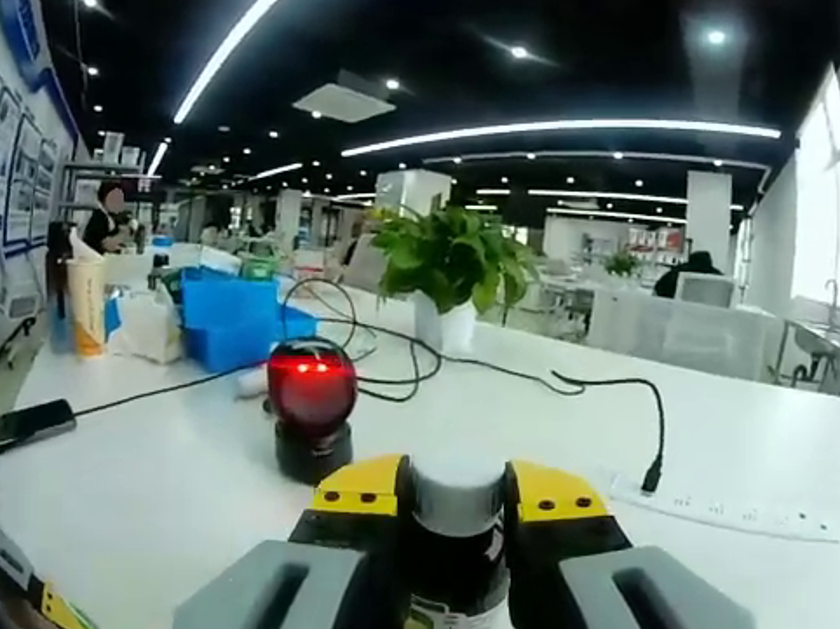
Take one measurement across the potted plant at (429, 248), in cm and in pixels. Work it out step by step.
Physical size ≈ 26.7 cm
Edges: (397, 214), (487, 307)
Size in pixels = √((487 − 397)² + (307 − 214)²) = 129 px
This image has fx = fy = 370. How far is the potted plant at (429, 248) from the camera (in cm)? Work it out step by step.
Distance = focal length × physical size / size in pixels = 370 × 26.7 / 129 = 76.6 cm
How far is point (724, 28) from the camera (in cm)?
169.7
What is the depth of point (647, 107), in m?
3.199
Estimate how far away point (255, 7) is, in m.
1.800
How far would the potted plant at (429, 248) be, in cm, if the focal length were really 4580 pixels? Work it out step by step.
Distance = focal length × physical size / size in pixels = 4580 × 26.7 / 129 = 948.0 cm
